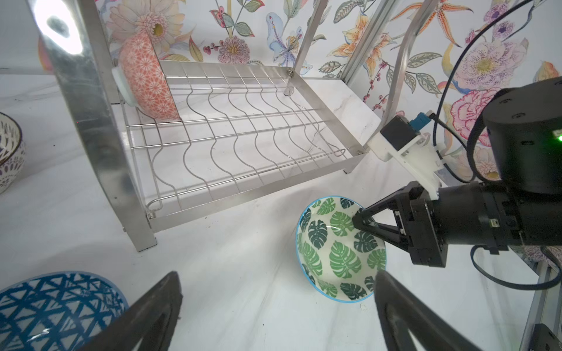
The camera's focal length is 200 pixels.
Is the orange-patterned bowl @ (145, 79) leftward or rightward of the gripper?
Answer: left
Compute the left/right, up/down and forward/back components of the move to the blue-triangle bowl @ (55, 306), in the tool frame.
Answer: left: 19.2 cm; down: 8.8 cm; forward: 4.4 cm
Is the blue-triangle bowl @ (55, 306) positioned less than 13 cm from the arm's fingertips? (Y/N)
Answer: N
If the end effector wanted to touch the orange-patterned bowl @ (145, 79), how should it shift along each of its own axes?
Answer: left: 16.0 cm; up: 7.3 cm; forward: 20.5 cm
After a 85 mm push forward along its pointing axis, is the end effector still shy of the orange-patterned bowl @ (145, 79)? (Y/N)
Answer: Y
